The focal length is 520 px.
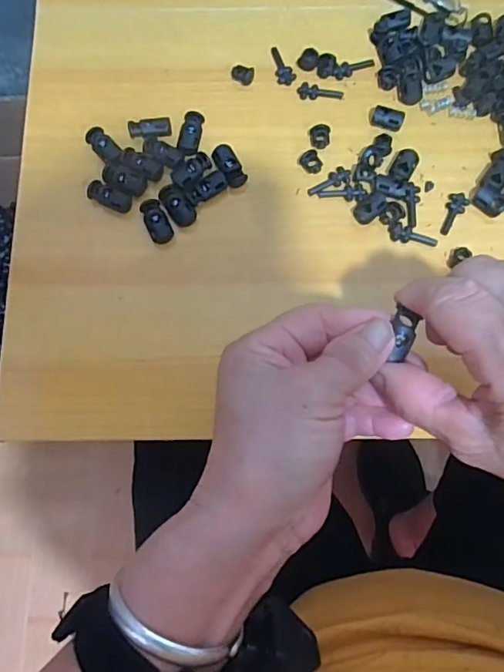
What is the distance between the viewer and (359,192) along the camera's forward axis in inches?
13.09

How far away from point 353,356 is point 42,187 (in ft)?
0.774

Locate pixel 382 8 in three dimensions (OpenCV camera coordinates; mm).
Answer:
(91, -229, 365)

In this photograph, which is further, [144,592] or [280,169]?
[280,169]

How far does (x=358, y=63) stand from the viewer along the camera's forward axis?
1.164 ft

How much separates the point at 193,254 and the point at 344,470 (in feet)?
1.810

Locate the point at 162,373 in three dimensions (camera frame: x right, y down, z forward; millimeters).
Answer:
(-53, 22, 308)

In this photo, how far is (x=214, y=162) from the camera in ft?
1.097

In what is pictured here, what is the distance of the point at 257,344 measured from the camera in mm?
227

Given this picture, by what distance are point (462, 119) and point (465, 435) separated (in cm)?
23.5

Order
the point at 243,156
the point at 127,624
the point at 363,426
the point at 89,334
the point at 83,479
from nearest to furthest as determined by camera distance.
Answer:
the point at 127,624, the point at 363,426, the point at 89,334, the point at 243,156, the point at 83,479

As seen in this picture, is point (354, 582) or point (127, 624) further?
point (354, 582)

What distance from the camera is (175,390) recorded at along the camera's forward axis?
30.6cm

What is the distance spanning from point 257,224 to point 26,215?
0.480 feet

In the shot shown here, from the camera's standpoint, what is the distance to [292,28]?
0.361 m

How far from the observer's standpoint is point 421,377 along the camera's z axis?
0.223 metres

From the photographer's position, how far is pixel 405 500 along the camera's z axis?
66.6 centimetres

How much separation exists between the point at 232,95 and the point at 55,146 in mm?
121

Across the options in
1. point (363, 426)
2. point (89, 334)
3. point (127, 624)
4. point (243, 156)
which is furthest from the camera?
point (243, 156)

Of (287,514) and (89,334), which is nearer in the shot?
(287,514)

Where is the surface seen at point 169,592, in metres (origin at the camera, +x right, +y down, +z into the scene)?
(-0.031, 0.095, 0.193)

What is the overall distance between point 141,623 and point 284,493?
0.235ft

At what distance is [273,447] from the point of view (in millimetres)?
195
